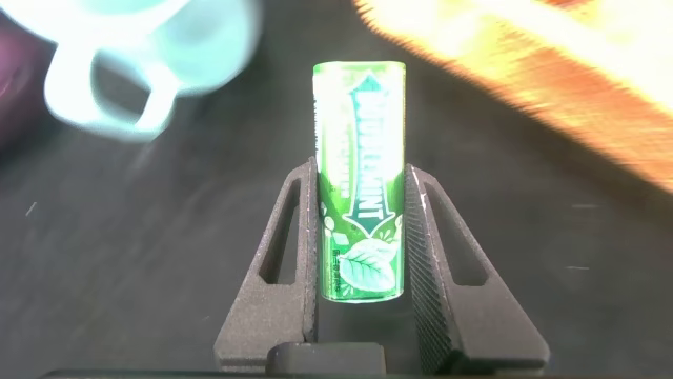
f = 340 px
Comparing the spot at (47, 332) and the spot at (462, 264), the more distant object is the spot at (47, 332).
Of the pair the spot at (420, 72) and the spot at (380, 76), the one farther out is the spot at (420, 72).
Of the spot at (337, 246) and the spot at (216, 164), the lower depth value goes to the spot at (337, 246).
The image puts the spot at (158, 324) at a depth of 7.8 inches.
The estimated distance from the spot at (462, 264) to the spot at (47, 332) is 9.2 inches.
